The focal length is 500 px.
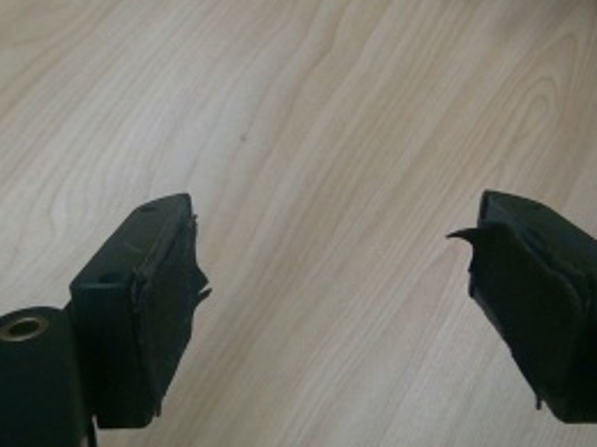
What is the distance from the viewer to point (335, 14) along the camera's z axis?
0.914ft

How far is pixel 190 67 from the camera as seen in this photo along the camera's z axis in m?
0.256

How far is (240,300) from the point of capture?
0.217 metres

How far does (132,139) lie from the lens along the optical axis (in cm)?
23.9

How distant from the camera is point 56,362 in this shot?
0.209 ft

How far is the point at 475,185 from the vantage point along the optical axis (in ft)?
0.821

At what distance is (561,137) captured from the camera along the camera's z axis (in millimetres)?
267

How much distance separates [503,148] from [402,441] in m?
0.154

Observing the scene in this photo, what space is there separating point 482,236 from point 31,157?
20.8 centimetres

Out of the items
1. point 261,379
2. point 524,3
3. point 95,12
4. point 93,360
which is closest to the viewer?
point 93,360

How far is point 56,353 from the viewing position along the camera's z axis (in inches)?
2.59

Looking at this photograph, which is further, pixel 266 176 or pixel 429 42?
pixel 429 42

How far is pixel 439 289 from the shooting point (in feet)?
0.752

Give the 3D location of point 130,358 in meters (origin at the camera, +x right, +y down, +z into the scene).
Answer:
(-0.025, 0.020, 0.075)

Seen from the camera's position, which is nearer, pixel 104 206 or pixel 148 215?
pixel 148 215

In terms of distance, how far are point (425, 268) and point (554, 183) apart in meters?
0.087

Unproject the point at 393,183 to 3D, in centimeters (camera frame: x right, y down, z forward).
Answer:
(4.6, -2.0, 24.6)

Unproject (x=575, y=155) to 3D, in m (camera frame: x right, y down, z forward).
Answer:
(0.146, -0.036, 0.263)

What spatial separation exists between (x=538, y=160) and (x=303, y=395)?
0.170 m

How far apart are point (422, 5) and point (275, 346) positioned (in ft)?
0.685

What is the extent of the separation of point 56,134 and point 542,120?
0.810 feet

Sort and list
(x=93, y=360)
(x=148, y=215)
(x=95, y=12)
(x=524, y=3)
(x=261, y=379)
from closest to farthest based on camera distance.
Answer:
(x=93, y=360) → (x=148, y=215) → (x=261, y=379) → (x=95, y=12) → (x=524, y=3)

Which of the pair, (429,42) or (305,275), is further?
(429,42)
